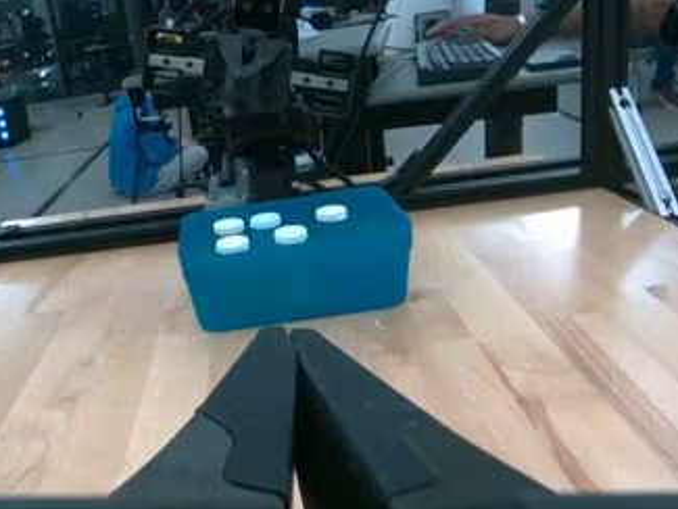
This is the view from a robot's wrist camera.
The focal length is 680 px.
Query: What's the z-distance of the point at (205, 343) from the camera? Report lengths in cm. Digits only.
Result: 51.5
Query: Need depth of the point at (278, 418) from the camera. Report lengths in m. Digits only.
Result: 0.075
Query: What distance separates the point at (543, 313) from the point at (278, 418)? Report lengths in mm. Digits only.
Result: 472
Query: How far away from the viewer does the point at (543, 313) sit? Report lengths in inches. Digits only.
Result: 20.5
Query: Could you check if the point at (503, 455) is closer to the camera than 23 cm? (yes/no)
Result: No.
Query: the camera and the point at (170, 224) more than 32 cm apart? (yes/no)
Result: Yes.
